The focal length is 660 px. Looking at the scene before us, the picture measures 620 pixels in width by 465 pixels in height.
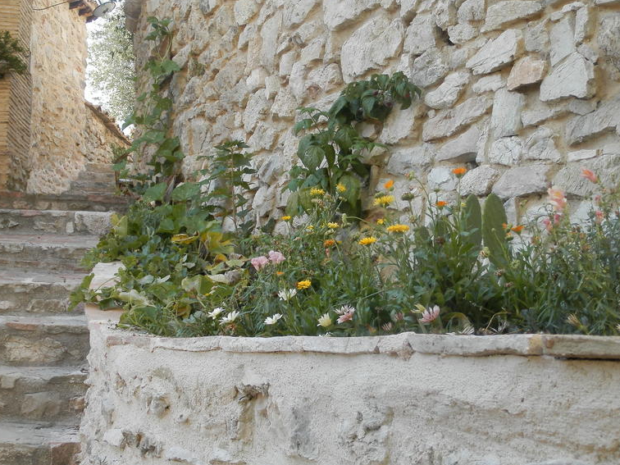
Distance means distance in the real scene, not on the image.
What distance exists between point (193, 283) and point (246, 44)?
1799mm

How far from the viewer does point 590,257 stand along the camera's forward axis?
4.42 ft

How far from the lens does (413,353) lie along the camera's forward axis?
133 cm

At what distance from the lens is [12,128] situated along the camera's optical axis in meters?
6.83

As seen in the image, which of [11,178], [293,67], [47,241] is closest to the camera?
[293,67]

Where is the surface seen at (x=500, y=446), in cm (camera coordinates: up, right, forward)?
(-39, 34, 121)

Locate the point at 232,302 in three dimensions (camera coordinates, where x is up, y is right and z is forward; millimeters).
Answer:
(-231, -257, 2171)

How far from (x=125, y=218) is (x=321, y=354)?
2.60m

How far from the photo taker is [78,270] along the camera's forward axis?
379 centimetres

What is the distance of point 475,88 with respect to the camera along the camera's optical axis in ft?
7.17

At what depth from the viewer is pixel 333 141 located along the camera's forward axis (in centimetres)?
267

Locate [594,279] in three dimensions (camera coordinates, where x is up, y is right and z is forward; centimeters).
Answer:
(-9, 54, 129)

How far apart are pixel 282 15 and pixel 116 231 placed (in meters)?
1.51

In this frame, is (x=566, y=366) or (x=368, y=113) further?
(x=368, y=113)

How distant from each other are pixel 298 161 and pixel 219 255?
58 centimetres

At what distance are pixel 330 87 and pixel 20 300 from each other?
1.84 meters

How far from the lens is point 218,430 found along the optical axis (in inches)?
68.2

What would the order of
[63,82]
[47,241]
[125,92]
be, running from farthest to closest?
[63,82] > [125,92] > [47,241]

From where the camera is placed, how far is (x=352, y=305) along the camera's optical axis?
1.79 m

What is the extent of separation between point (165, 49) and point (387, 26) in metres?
2.81

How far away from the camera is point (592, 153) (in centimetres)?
180

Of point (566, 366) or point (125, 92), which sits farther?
point (125, 92)

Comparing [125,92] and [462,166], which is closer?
[462,166]
